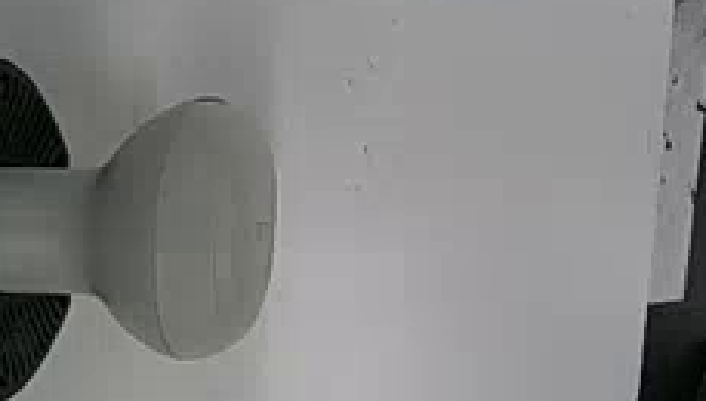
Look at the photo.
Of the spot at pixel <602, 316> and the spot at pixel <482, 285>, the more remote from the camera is the spot at pixel <602, 316>.
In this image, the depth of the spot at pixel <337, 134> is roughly 28.2 cm.
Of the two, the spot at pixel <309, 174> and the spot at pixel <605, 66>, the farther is the spot at pixel <605, 66>.
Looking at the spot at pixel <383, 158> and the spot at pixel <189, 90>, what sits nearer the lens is the spot at pixel <189, 90>.
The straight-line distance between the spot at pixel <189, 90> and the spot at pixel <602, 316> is 27.7 cm.
